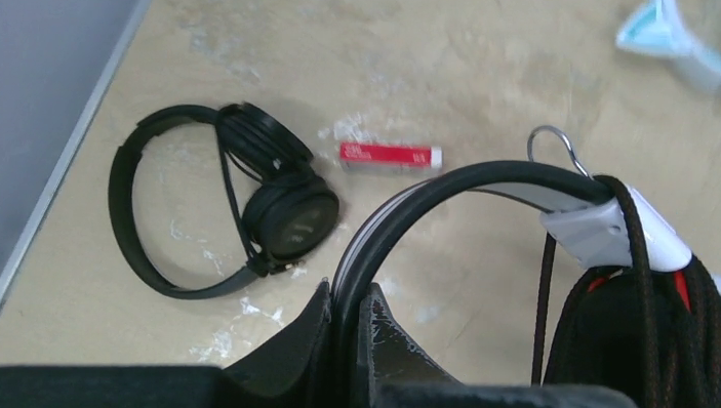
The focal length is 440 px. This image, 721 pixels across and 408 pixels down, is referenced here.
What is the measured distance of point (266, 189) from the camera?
0.303 metres

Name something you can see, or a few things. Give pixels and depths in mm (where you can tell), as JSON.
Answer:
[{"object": "glossy curved headband", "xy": [430, 187]}, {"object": "red stick", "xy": [390, 156], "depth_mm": 323}]

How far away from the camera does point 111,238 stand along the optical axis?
37.4 cm

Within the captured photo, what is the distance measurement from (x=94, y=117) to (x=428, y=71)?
0.295m

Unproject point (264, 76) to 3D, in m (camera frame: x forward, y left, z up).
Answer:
(0.380, 0.081, 0.108)

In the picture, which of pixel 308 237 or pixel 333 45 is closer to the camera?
pixel 308 237

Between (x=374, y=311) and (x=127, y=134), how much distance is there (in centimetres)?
34.6

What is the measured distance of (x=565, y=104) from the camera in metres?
0.356

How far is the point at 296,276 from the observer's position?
14.06 inches

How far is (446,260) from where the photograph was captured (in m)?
0.349

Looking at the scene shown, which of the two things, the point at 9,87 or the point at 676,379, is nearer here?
the point at 676,379

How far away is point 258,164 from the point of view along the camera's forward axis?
1.008 ft

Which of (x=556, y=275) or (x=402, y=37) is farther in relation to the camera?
(x=402, y=37)

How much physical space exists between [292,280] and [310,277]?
1.4 centimetres

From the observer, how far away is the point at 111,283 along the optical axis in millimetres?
369

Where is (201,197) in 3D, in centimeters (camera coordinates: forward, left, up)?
(37.1, 13.2, 0.5)

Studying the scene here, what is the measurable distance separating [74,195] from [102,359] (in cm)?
13.9

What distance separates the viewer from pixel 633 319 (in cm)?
15.5
